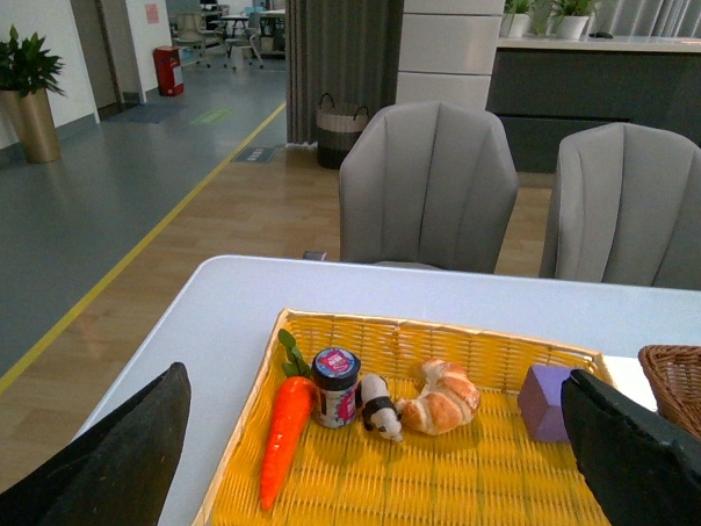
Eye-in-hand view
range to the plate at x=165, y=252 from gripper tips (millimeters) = Not in the image.
